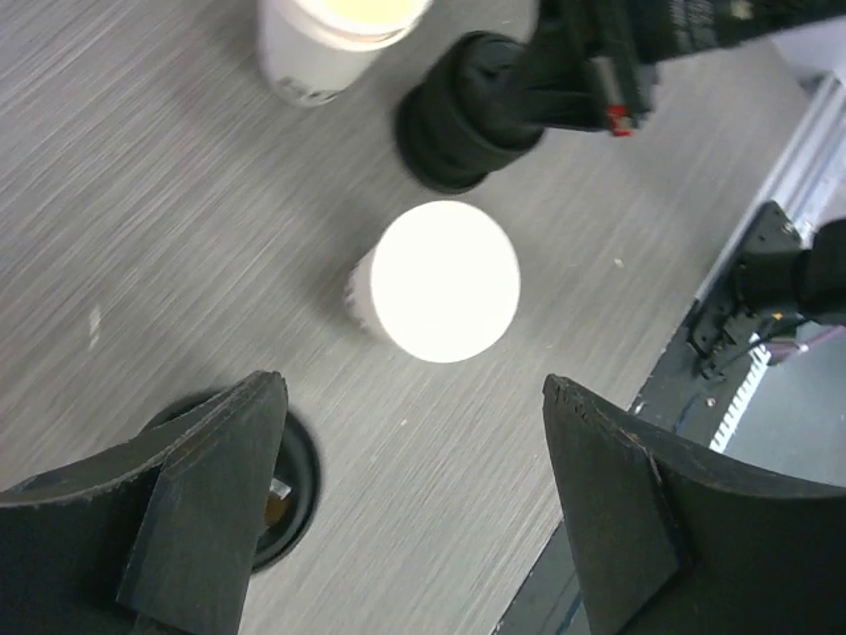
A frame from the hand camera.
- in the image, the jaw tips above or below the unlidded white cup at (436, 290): below
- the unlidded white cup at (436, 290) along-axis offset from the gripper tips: 11.3cm
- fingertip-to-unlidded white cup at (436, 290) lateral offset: right 1.1cm
